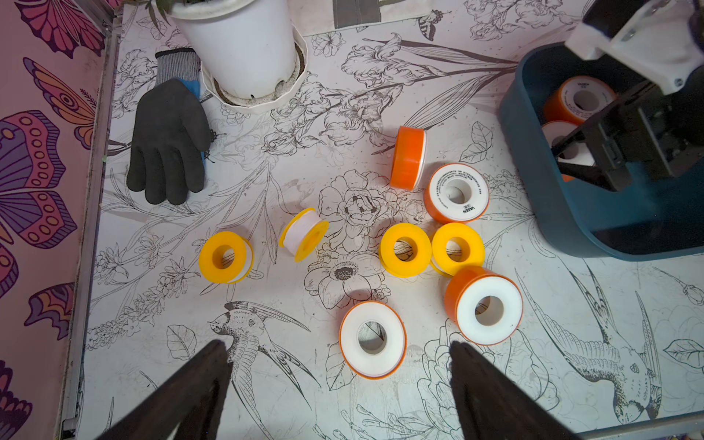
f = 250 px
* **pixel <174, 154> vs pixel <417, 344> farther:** pixel <174, 154>
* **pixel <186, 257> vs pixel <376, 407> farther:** pixel <186, 257>
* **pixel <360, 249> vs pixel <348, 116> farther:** pixel <348, 116>
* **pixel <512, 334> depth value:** 253 mm
